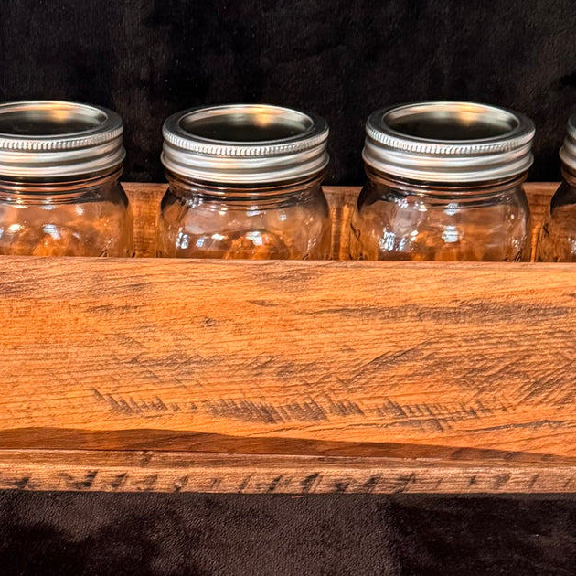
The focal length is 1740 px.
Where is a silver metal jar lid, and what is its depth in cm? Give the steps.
Pixel: (448, 142)
Endpoints: (367, 140), (530, 143)
Span in the image = √((530 − 367)² + (143 − 140)²) = 163 px
Physical span ≈ 6.9 cm
Depth = focal length × physical span / span in the image = 1740 × 6.9 / 163 = 73.7 cm
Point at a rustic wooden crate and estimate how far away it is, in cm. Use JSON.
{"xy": [240, 368], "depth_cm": 72.2}
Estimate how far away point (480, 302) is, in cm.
70.9
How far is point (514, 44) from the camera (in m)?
0.836
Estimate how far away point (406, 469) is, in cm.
74.6
